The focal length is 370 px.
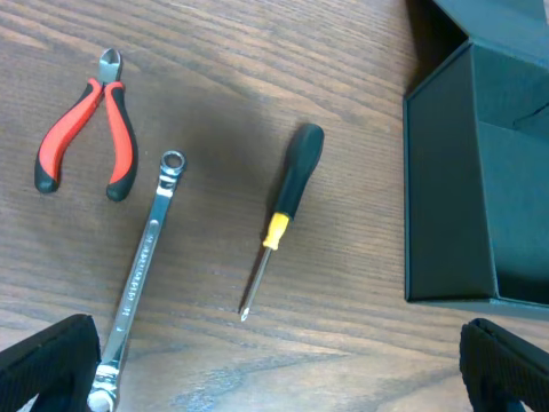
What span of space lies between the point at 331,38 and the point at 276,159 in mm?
134

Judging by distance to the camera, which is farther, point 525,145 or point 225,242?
point 525,145

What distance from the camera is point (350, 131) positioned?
1.007 ft

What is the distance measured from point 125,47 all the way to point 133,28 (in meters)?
0.019

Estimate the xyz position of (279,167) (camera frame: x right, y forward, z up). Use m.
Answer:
(0.004, 0.279, 0.029)

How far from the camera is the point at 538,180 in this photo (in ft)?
1.145

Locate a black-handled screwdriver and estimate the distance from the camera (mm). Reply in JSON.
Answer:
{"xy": [277, 229], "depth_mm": 251}

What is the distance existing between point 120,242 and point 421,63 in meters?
0.310

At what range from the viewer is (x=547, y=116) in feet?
1.082

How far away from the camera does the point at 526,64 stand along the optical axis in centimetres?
27.6

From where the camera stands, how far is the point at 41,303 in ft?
0.698

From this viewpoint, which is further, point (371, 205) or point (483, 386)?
point (371, 205)

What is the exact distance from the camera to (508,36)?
0.296m

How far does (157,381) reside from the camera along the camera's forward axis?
0.218 m

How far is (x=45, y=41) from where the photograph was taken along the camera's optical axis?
256 mm

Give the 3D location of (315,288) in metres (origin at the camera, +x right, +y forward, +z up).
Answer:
(0.029, 0.260, -0.058)

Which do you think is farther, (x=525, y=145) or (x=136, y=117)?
(x=525, y=145)

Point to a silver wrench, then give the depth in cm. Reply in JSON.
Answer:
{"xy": [141, 269], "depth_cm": 22.7}

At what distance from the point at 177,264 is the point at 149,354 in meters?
0.055
